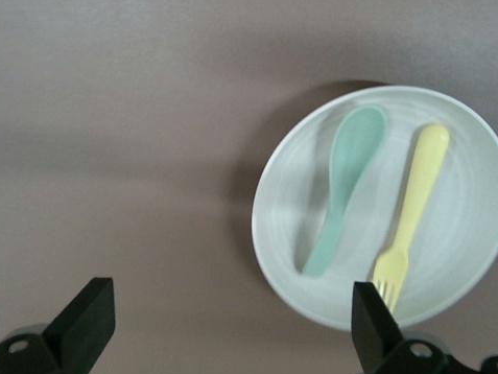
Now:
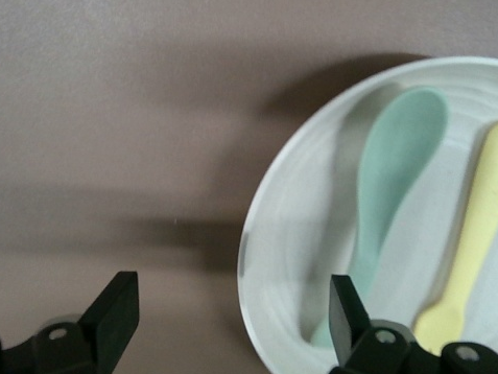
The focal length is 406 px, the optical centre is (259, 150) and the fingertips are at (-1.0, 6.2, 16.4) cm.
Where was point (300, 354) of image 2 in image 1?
[294, 280]
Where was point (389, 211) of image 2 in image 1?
[350, 188]
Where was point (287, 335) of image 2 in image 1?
[285, 267]
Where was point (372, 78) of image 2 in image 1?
[337, 99]
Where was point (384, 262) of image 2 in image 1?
[351, 219]
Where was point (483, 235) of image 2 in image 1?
[418, 202]
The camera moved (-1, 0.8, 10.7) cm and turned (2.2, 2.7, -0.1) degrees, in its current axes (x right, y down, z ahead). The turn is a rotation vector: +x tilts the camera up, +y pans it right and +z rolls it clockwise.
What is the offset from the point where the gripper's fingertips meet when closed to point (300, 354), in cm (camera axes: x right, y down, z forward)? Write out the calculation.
In image 1: (294, 280)
Lens distortion: small
Without the rotation = (294, 280) rotated by (-2.2, -2.7, 0.1) degrees = (275, 297)
Parallax in y = 297 - 354 = -57 px
Pixels from centre = 297 - 150 = 147 px
Depth = (focal length × move down - pixels from centre × move ahead) / parallax = (406 × 0.8 - 147 × 10.7) / (-57) = (324.8 - 1572.9) / (-57) = -1248.1 / (-57) = 21.9 cm
Right of the camera = (x - centre x) × depth / focal length = (300 - 259) × 21.9 / 406 = 2.2 cm
Down from the camera = (y - centre y) × depth / focal length = (354 - 150) × 21.9 / 406 = 11.0 cm
Offset = (right, down, depth) - fingertips = (2.2, 11.0, 21.9) - (-1.0, 6.2, 16.4) = (3.2, 4.8, 5.5) cm
If I closed now, would that point be between the fingertips? no
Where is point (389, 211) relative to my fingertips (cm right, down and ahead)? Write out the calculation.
In image 1: (350, 188)
Lens distortion: small
Without the rotation = (350, 188) rotated by (-2.2, -2.7, 0.1) degrees = (330, 204)
Parallax in x = 330 - 389 = -59 px
Pixels from centre = 330 - 259 = 71 px
Depth = (focal length × move right - pixels from centre × move ahead) / parallax = (406 × (-1) - 71 × 10.7) / (-59) = (-406 - 759.7) / (-59) = -1165.7 / (-59) = 19.8 cm
Right of the camera = (x - centre x) × depth / focal length = (389 - 259) × 19.8 / 406 = 6.3 cm
Down from the camera = (y - centre y) × depth / focal length = (211 - 150) × 19.8 / 406 = 3.0 cm
Offset = (right, down, depth) - fingertips = (6.3, 3.0, 19.8) - (-1.0, 6.2, 16.4) = (7.3, -3.2, 3.4) cm
If I closed now, would that point be between the fingertips? no
